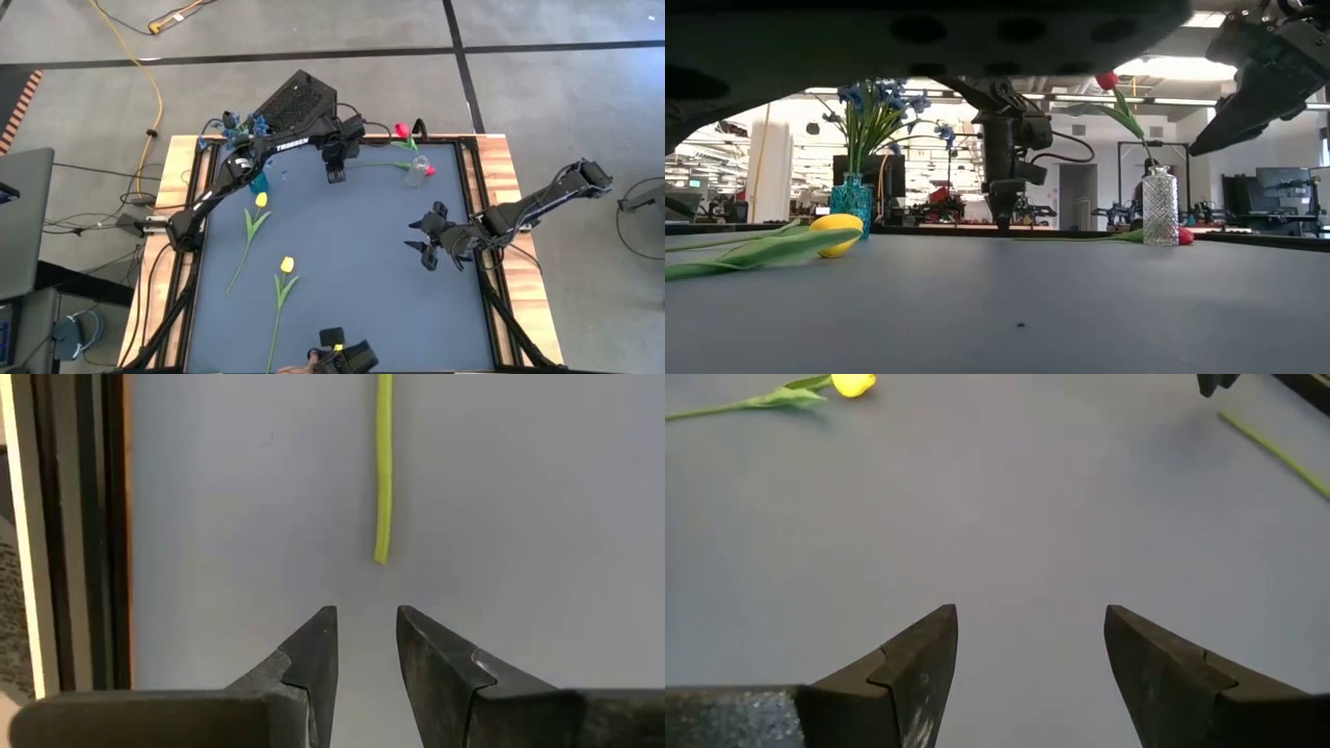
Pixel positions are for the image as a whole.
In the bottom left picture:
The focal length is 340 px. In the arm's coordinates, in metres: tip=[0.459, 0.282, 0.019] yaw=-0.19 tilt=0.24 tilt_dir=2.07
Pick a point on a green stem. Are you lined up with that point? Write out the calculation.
Green stem: at (383, 467)
Where the gripper would land: (367, 617)
Offset right in the picture ≈ 0.005 m
Offset up in the picture ≈ 0.049 m
Picture right, in the arm's axes = (cos(yaw), sin(yaw)) = (cos(-0.19), sin(-0.19)) = (0.982, -0.189)
Picture up, in the arm's axes = (-sin(yaw), cos(yaw)) = (0.189, 0.982)
Move = offset right * picture right + offset up * picture up = 0.005 * (0.982, -0.189) + 0.049 * (0.189, 0.982) = (0.014, 0.047) m
Goal = tip + move = (0.459, 0.282) + (0.014, 0.047) = (0.473, 0.329) m
Length of the move = sqrt(0.014^2 + 0.047^2) = 0.049 m
Lined up (within 0.02 m)? 0.049 >= 0.02, so no
